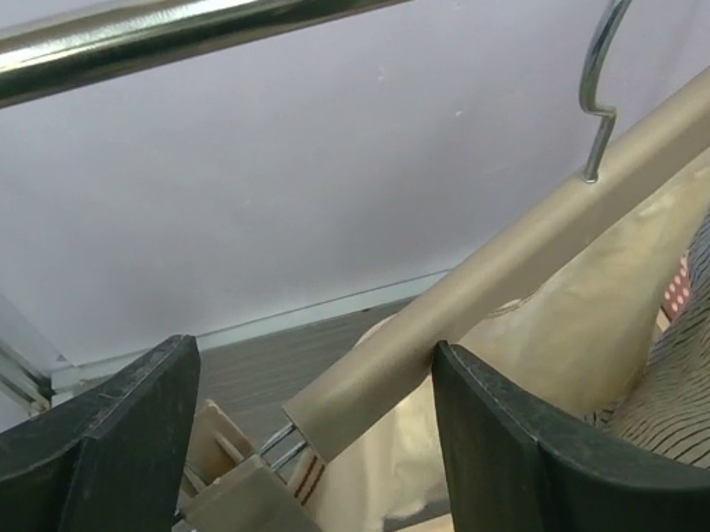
[request] Can you tell how far the spot at pixel (198, 267) is from the camera? Answer in centimeters.
[reply] 59.4 cm.
[request] Can you tell how far the spot at pixel (273, 133) is from the camera? Answer in centimeters.
[reply] 48.6 cm.
[request] Can you tell how far the spot at pixel (586, 498) is from the camera? Answer in centimeters.
[reply] 6.2 cm.
[request] Can you tell how far the spot at pixel (44, 322) is from the camera? Answer in centimeters.
[reply] 59.7 cm.
